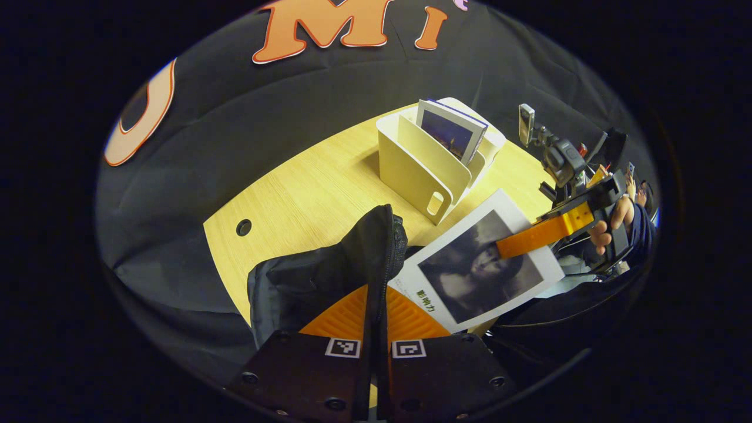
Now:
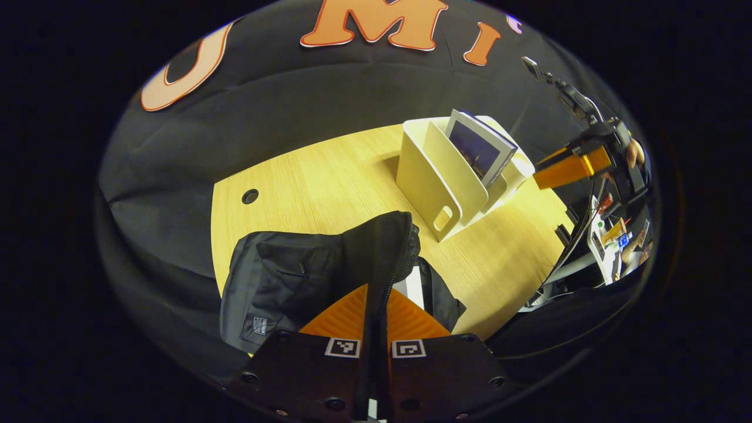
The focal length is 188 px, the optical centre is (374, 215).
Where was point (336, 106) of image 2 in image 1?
[302, 118]
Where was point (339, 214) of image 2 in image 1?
[336, 223]
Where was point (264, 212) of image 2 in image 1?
[264, 240]
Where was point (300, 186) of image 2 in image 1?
[290, 204]
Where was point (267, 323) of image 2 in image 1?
hidden
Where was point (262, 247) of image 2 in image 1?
[272, 274]
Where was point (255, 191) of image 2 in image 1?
[247, 221]
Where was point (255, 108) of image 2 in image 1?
[224, 138]
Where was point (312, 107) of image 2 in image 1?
[279, 124]
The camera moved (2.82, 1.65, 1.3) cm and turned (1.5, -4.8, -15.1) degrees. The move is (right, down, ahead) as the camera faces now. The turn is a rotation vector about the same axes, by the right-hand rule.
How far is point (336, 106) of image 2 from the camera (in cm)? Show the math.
Same point in image 1: (302, 118)
Lens distortion: too large to triangulate
Estimated depth: about 46.1 cm
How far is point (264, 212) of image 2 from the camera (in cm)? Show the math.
Same point in image 1: (264, 240)
Lens distortion: too large to triangulate
Estimated depth: about 43.4 cm
